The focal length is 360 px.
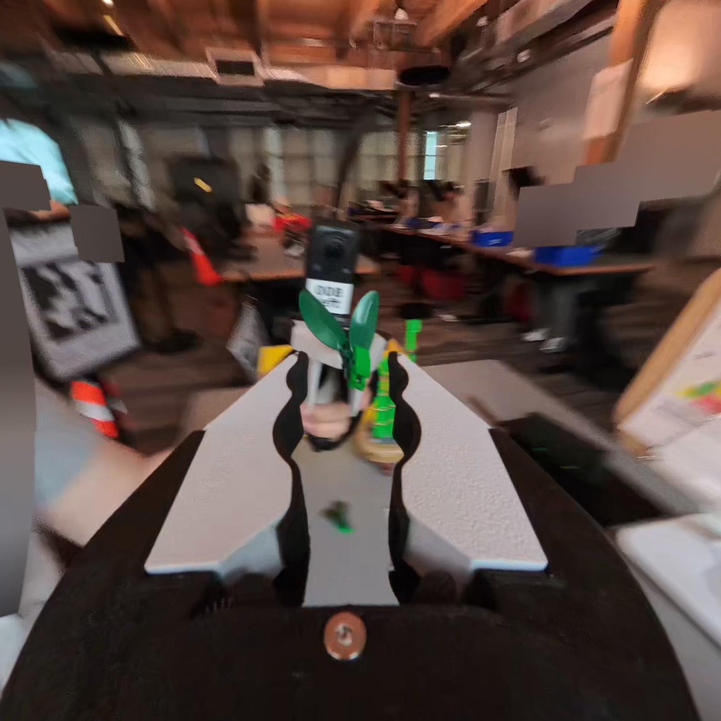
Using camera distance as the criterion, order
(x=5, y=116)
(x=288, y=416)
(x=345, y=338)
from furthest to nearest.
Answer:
(x=5, y=116) > (x=345, y=338) > (x=288, y=416)

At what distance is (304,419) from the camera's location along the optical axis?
301 mm

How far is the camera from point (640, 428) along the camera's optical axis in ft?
1.334

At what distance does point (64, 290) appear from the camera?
0.690 meters

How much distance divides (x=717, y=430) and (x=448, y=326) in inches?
122.44

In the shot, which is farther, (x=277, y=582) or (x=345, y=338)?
(x=277, y=582)

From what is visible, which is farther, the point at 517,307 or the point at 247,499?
the point at 517,307

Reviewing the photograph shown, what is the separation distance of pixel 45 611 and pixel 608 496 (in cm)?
63.1

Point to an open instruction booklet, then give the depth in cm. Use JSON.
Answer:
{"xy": [710, 374], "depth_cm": 36.8}

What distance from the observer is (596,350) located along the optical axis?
2389mm

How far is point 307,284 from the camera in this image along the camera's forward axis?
32.9 centimetres

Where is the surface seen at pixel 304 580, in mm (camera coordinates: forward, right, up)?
(394, -64, -252)

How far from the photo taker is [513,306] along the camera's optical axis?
11.473ft

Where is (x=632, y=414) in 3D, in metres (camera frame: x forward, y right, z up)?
(0.425, 0.317, -0.064)

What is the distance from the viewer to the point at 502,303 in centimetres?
360.5

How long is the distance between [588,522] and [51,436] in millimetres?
434

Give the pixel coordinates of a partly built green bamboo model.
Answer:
[382,404]

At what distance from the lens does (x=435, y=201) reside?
397.6cm

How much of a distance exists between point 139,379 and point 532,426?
2.580 metres
